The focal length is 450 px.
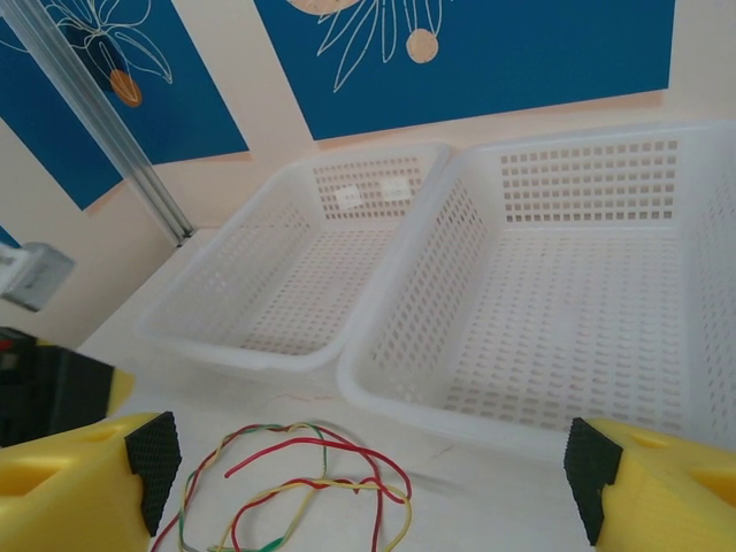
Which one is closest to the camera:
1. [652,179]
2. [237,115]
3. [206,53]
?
[652,179]

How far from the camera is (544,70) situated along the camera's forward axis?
453mm

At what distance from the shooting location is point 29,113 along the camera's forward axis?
686 mm

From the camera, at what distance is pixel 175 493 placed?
0.409 meters

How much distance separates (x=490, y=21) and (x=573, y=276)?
0.265 m

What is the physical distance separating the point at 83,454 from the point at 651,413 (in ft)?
1.191

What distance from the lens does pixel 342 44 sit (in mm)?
521

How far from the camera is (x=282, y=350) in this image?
51.0 cm

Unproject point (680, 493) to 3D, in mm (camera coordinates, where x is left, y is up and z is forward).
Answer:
(-44, -31, 63)

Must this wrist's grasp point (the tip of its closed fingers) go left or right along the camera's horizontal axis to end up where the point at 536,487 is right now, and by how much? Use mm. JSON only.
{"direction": "right", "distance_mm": 120}

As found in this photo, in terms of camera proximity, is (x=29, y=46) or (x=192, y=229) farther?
(x=192, y=229)

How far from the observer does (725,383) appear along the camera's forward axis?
28.9 cm

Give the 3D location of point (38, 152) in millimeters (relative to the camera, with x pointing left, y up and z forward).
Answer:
(511, 193, 698)

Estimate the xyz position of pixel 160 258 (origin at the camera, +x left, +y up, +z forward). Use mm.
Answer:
(405, 35, 888)

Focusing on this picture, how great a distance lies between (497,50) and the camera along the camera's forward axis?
458 mm

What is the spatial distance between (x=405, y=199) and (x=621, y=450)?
0.542 meters

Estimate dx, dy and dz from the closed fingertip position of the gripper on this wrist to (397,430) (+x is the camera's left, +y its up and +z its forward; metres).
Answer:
(-0.026, -0.100, 0.297)

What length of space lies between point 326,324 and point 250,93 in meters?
0.346

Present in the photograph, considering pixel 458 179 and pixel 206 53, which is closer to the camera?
pixel 458 179

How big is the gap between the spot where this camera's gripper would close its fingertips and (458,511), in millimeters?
277

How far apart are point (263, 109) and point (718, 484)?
0.652 meters

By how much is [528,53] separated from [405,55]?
132 mm

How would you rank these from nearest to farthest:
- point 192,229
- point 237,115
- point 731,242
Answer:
point 731,242 < point 237,115 < point 192,229

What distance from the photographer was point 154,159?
2.653 feet

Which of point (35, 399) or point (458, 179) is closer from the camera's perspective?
point (35, 399)

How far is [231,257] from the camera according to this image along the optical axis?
1.844ft

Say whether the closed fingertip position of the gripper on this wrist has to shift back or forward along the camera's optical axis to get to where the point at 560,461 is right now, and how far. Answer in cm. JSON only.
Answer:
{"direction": "forward", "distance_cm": 13.7}
